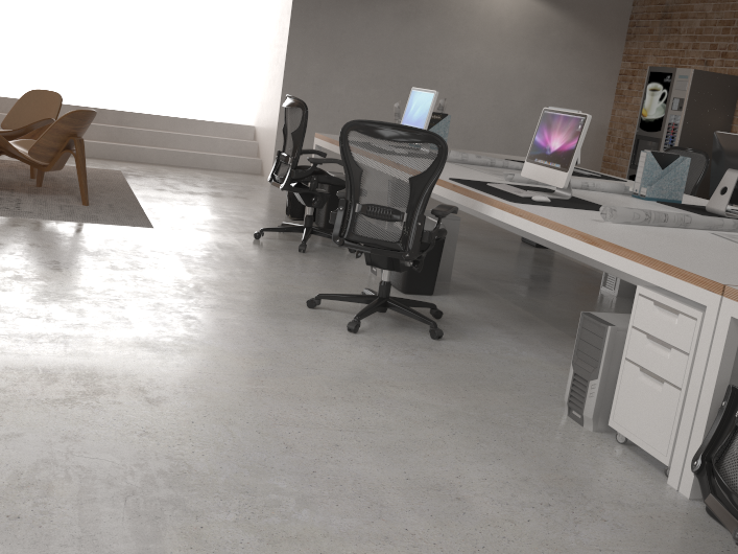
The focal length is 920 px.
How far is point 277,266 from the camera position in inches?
240

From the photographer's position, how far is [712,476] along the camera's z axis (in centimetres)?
235

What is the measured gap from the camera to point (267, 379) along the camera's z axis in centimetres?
389

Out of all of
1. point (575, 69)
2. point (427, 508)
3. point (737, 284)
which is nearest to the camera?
point (427, 508)

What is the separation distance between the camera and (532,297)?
6.28 m

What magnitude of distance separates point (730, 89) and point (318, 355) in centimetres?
691

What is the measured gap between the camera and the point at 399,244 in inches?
187

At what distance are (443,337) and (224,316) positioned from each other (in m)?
1.16

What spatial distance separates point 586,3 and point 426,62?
2.17 metres

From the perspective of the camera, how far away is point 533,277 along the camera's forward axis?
22.9 feet

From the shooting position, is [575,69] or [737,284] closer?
[737,284]

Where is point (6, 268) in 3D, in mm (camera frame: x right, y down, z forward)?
(-1999, -49, 5053)

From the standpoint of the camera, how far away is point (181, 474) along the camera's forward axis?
2.91 m

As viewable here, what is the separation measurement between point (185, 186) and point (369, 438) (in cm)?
609

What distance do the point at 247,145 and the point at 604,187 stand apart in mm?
5929

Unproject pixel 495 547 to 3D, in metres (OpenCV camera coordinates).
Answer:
(0.37, 0.80, 2.75)

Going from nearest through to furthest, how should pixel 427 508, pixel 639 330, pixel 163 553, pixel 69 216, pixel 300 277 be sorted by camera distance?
pixel 163 553
pixel 427 508
pixel 639 330
pixel 300 277
pixel 69 216

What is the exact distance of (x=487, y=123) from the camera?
11150mm

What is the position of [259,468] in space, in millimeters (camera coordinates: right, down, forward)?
(-361, 629, 3034)

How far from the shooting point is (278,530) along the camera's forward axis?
104 inches

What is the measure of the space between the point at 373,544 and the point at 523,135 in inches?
364

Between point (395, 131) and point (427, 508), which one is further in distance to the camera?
point (395, 131)

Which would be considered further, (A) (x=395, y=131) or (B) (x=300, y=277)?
(B) (x=300, y=277)
